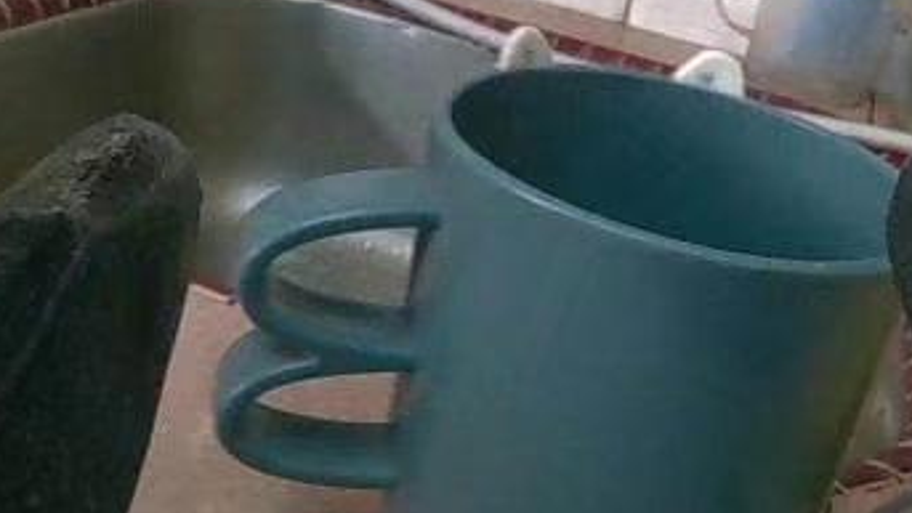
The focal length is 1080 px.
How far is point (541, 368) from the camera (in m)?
0.161
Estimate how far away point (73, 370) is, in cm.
7.0
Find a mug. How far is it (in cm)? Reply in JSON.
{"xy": [644, 322], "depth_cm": 15.1}
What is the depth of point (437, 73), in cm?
61.1
